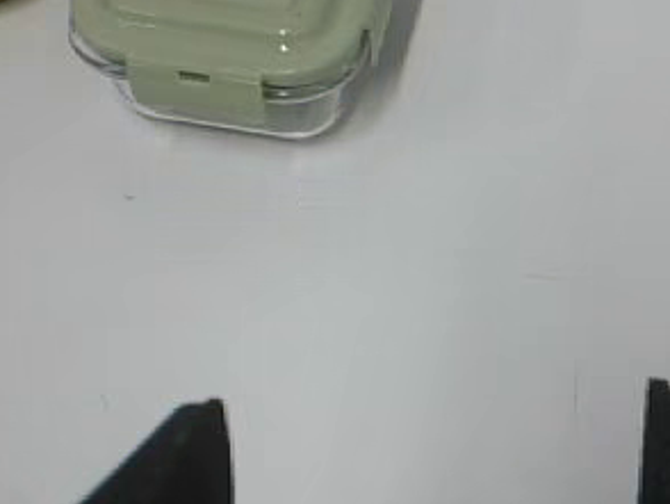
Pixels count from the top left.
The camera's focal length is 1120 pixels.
The scene depth at the spot at (536, 80) is 17 inches.
In this image, the depth of the spot at (461, 183) is roughly 16 inches.
In camera coordinates, the spot at (17, 135) has a depth of 17 inches.
